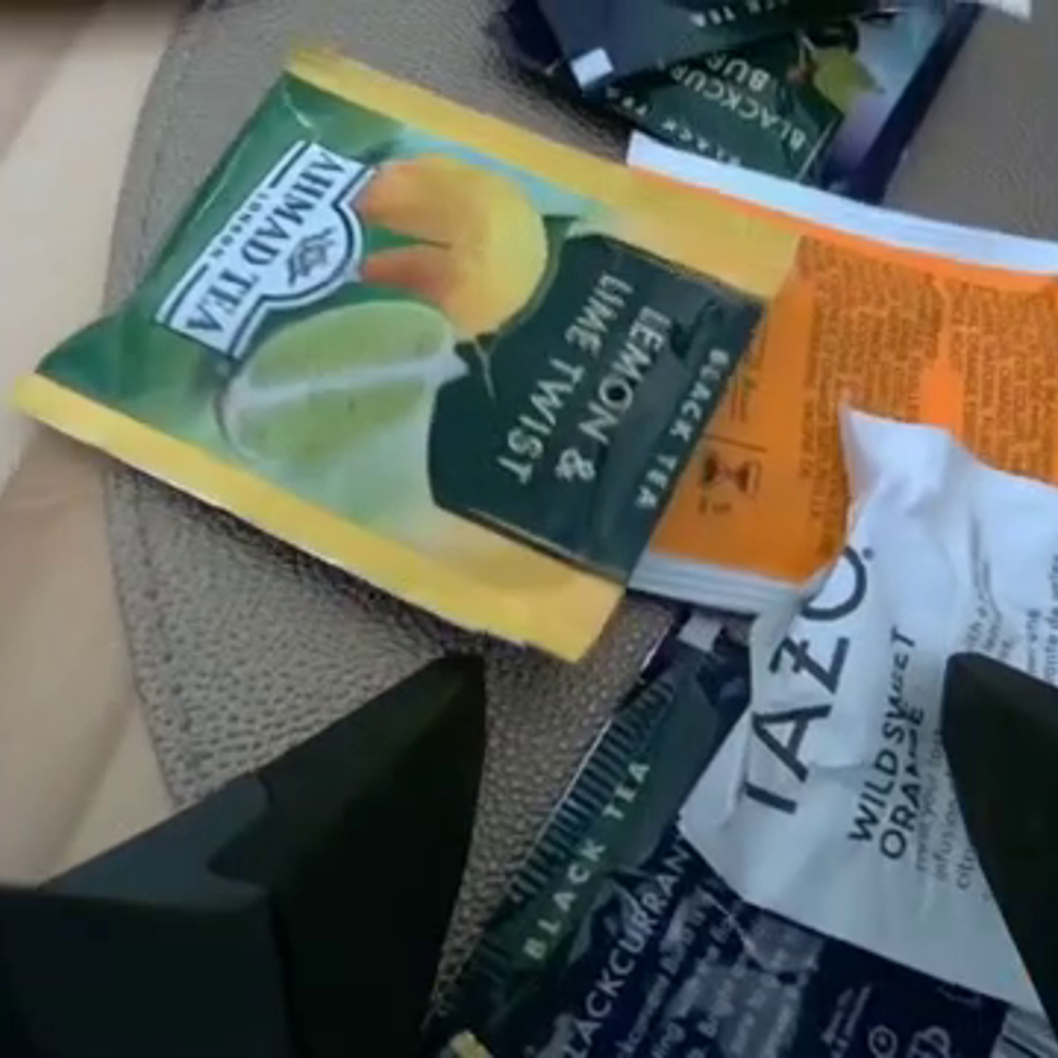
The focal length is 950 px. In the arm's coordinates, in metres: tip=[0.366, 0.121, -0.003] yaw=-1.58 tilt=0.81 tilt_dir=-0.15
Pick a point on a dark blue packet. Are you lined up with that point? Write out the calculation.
Dark blue packet: pixel (630, 965)
Where the gripper would land if lowered straight down: (720, 704)
Error right in the picture: about -0.010 m
Error up in the picture: about -0.027 m
Picture right, in the arm's axes = (cos(yaw), sin(yaw)) = (cos(-1.58), sin(-1.58)) = (-0.009, -1.000)
Picture up, in the arm's axes = (-sin(yaw), cos(yaw)) = (1.000, -0.009)
Move = error right * picture right + error up * picture up = -0.010 * (-0.009, -1.000) + (-0.027) * (1.000, -0.009) = (-0.027, 0.010) m
New position = tip + move = (0.366, 0.121) + (-0.027, 0.010) = (0.339, 0.131) m
Distance to move = sqrt((-0.027)^2 + 0.010^2) = 0.029 m
Lined up (within 0.02 m)? 0.029 >= 0.02, so no
